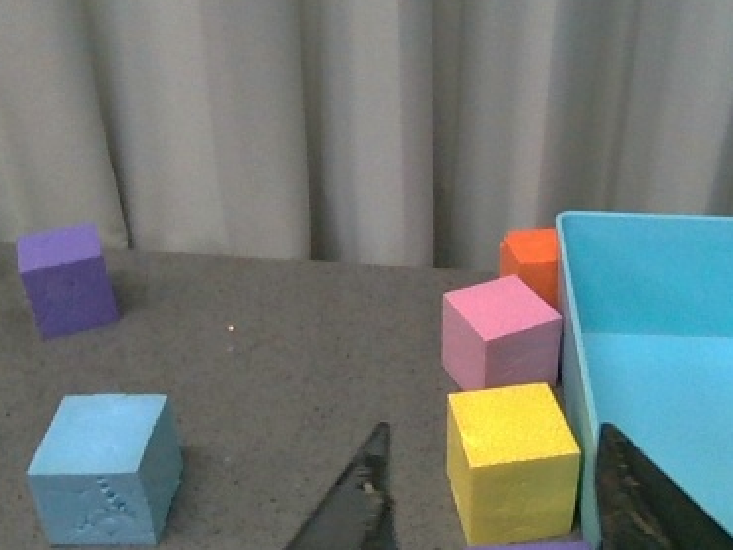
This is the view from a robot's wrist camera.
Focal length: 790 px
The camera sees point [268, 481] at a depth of 48.4 centimeters.
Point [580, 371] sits 40.7 centimeters from the camera.
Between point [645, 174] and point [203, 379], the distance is 41.5 centimeters.
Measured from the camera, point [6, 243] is 76.0 centimeters away.
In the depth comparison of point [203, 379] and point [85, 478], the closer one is point [85, 478].
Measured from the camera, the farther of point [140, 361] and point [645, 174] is point [645, 174].
